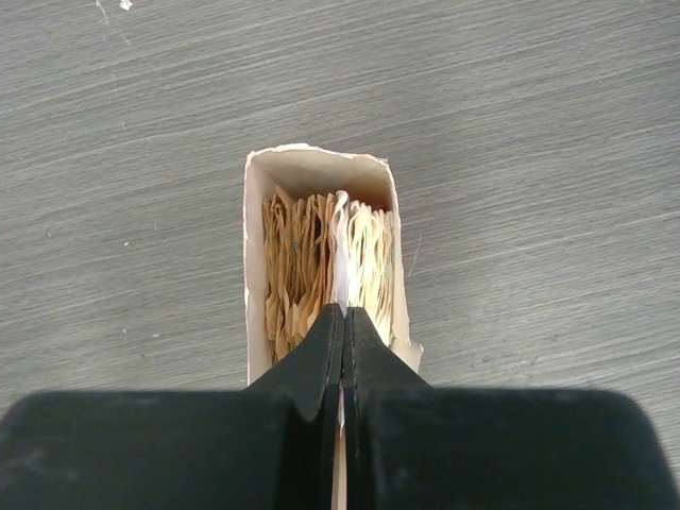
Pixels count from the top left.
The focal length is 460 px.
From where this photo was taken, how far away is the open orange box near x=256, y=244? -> 0.175 m.
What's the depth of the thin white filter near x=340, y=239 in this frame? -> 0.170 m.
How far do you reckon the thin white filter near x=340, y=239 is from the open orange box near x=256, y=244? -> 0.032 m.
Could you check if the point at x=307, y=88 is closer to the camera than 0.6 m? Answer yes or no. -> Yes.
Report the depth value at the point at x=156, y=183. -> 0.310 m.
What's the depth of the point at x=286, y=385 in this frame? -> 0.083 m.
